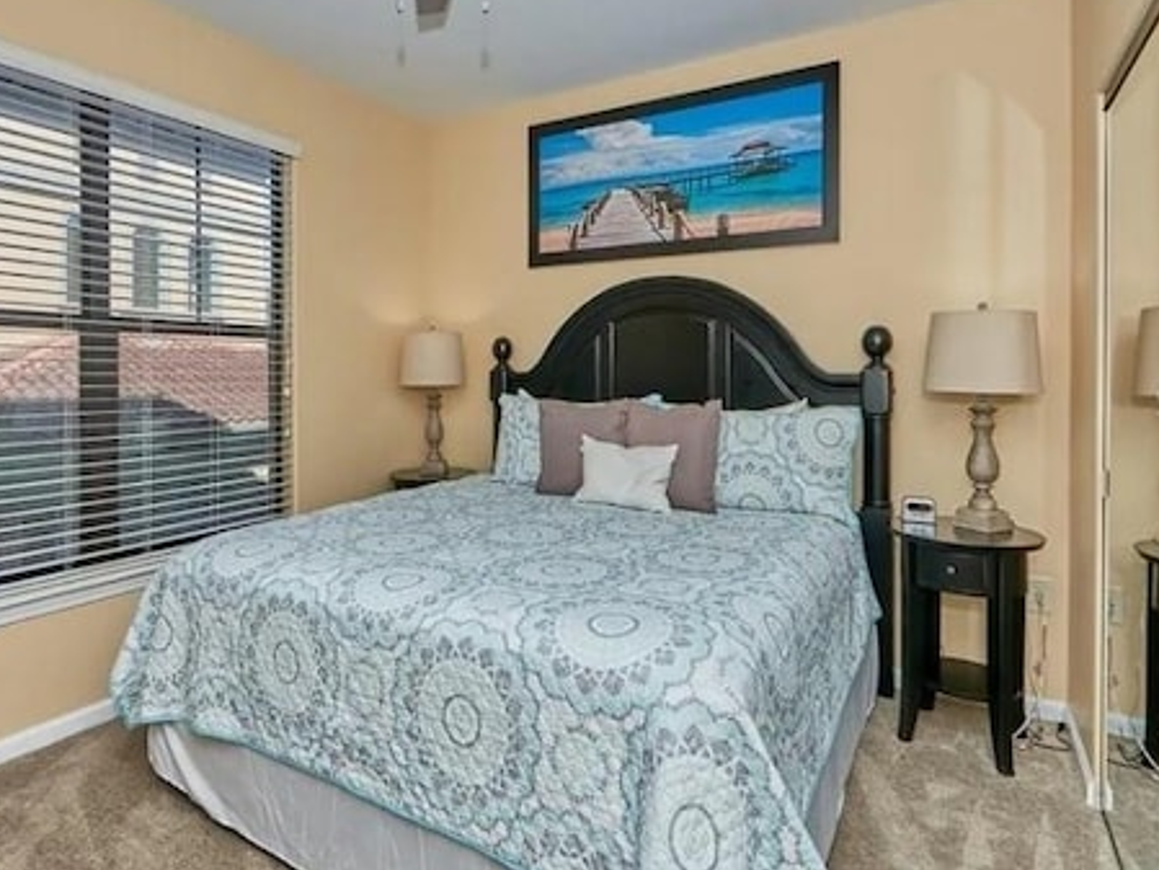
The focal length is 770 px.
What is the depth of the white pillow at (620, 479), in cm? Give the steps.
Endpoints: (580, 448), (676, 458)
Real size ≈ 36.0 cm
Size in the image = √((676 − 580)² + (458 − 448)²) = 97 px
Distance from the camera = focal length × real size / size in the image = 770 × 36.0 / 97 = 285.8 cm
